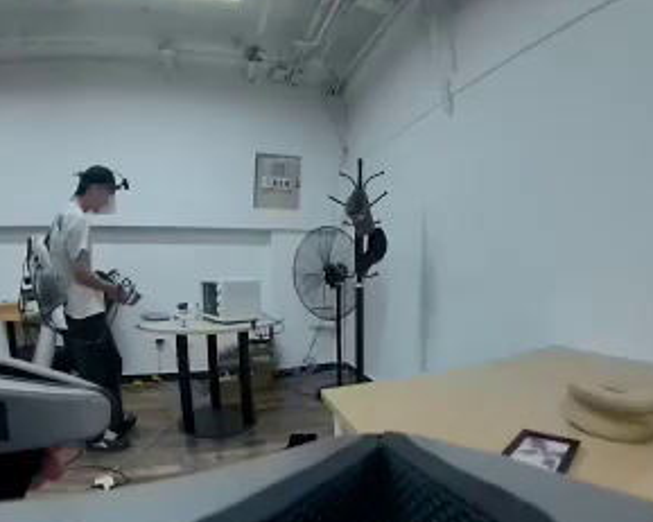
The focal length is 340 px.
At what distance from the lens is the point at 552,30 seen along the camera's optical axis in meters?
1.13

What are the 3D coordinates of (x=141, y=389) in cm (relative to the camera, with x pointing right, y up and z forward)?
(-165.1, -111.1, 278.0)

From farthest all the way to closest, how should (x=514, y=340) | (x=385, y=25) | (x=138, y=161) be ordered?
1. (x=138, y=161)
2. (x=385, y=25)
3. (x=514, y=340)

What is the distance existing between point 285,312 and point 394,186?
1.61 m

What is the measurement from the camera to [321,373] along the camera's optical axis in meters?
3.20

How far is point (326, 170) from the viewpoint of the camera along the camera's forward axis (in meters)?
3.39

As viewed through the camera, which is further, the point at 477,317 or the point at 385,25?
the point at 385,25

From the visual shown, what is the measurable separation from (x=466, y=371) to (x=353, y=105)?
2.99m

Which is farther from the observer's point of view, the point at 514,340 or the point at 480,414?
the point at 514,340

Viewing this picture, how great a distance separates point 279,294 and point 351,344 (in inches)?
33.28

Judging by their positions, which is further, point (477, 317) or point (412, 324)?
point (412, 324)

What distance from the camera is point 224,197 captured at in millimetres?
3147

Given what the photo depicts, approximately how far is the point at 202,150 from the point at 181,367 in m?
1.98

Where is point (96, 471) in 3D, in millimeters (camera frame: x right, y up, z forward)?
(-1281, -1109, 1533)

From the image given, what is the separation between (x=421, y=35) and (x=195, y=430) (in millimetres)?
3095

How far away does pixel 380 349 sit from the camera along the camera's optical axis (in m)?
2.68

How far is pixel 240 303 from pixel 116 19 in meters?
2.69

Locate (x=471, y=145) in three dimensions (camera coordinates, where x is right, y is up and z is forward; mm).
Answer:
(766, 631, 1679)

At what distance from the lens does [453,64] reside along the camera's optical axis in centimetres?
181.8

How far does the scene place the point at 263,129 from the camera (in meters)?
3.23

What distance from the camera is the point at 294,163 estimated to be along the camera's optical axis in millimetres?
3308

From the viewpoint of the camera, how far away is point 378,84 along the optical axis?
274.3 centimetres

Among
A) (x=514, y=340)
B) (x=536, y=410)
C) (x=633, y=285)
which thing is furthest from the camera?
(x=514, y=340)
